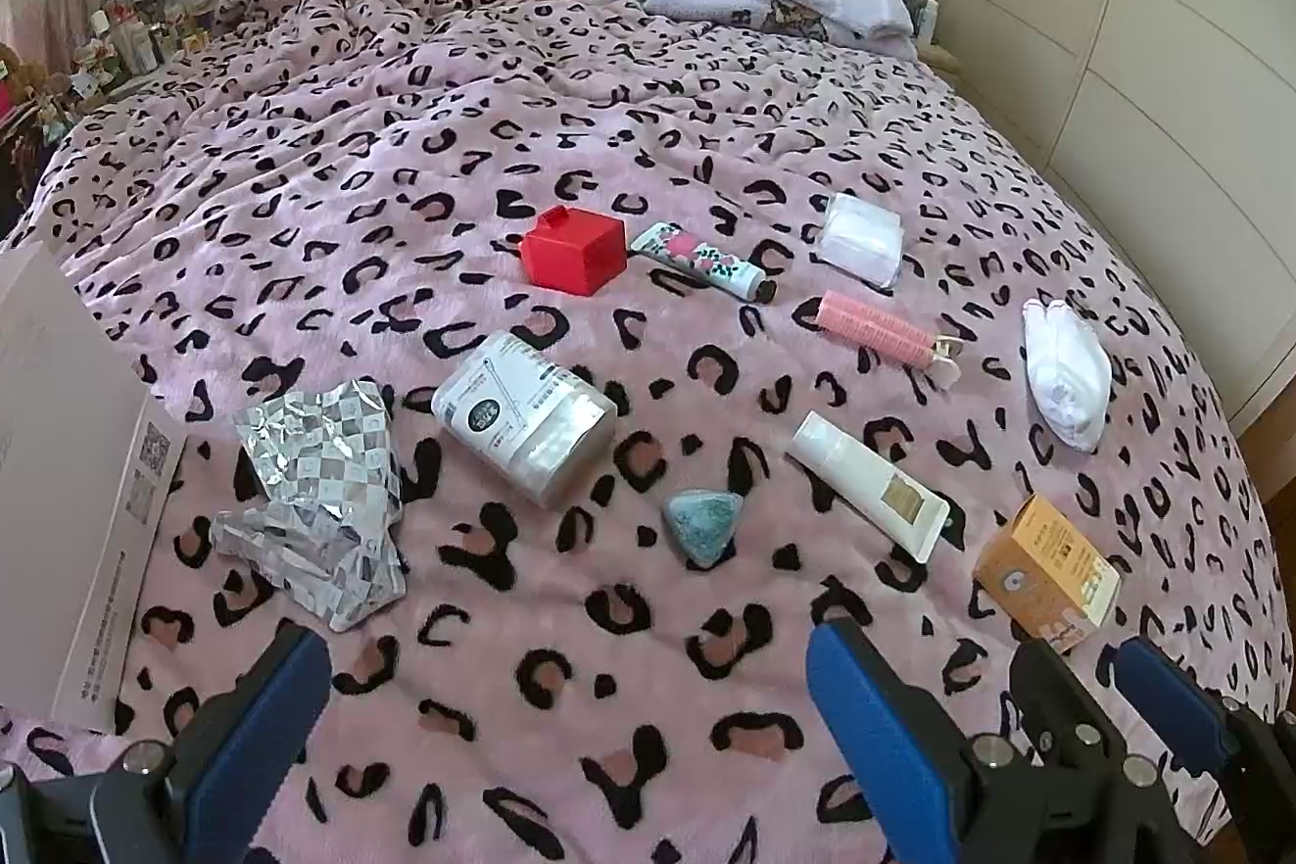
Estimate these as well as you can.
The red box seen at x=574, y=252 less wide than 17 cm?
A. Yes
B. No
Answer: A
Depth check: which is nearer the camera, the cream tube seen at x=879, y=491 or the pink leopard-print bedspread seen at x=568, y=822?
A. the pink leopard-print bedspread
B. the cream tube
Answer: A
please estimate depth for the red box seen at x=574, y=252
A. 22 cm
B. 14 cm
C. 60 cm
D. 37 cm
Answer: D
